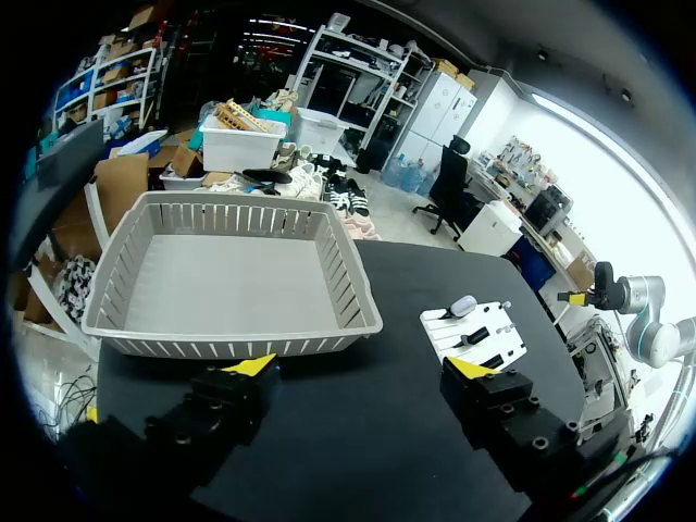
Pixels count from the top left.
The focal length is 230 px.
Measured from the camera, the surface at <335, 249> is 14 in away.
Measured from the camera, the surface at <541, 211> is 83 in away.
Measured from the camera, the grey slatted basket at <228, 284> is 11 in away.
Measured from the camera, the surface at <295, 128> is 46 in away.
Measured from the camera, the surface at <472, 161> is 116 in away.
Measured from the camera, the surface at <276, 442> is 7 in away.
